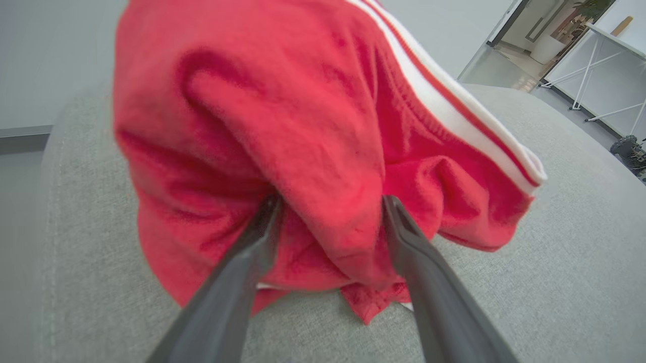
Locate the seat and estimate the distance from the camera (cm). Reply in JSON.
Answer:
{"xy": [555, 252], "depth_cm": 22.7}

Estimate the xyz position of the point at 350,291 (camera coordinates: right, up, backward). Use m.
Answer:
(0.015, -0.062, -0.138)

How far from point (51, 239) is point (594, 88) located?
416.1 centimetres

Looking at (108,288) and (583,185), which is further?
(583,185)

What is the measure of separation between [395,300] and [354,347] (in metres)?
0.035

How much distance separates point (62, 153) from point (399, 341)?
0.271 m

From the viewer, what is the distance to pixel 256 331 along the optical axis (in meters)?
0.125

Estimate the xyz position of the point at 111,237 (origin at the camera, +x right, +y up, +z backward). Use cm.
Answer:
(-12.6, -3.4, -14.4)

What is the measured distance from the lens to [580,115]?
104.33 inches

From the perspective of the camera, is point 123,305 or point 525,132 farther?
point 525,132

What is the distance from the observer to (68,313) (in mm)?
124

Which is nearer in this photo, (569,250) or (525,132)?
(569,250)

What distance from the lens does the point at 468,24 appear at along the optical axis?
0.762 meters

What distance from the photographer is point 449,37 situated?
766mm

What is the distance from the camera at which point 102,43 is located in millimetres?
407

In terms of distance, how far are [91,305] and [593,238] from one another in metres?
0.448

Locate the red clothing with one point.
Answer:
(282, 126)

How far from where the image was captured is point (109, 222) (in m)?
0.149

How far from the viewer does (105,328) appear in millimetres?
119
